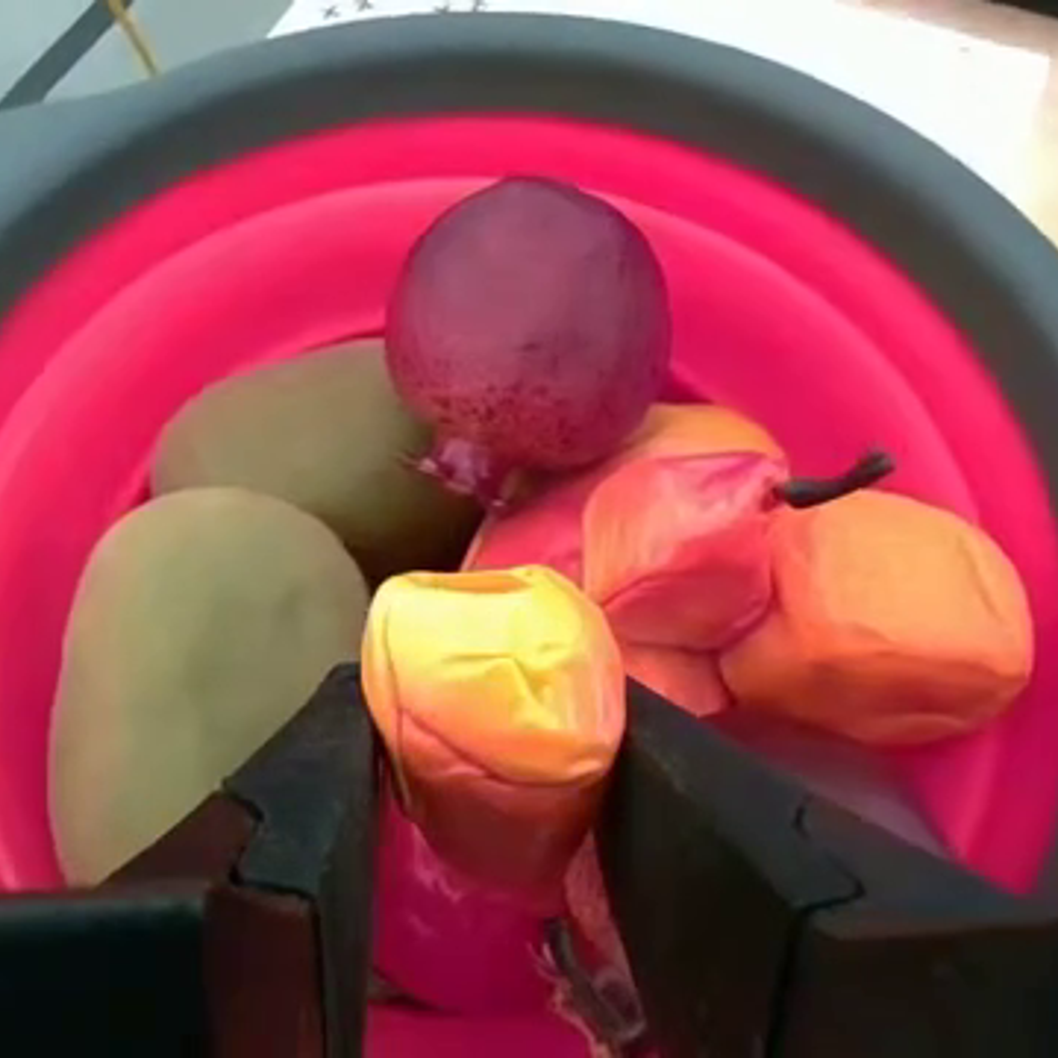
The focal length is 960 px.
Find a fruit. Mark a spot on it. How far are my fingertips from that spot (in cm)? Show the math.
Where the fingertips would meet: pixel (486, 704), depth ≈ 11.0 cm
Fruit: pixel (218, 612), depth ≈ 13.4 cm
Ahead = object depth - fingertip depth = 13.4 - 11.0 = 2.4 cm
Right of the fingertips ≈ -3.5 cm
Down from the fingertips ≈ -0.9 cm
Straight-line distance = sqrt(ahead^2 + right^2 + down^2) = sqrt(2.4^2 + (-3.5)^2 + (-0.9)^2) = 4.3 cm
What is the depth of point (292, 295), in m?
0.195
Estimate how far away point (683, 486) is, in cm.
12.9
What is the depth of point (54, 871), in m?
0.137
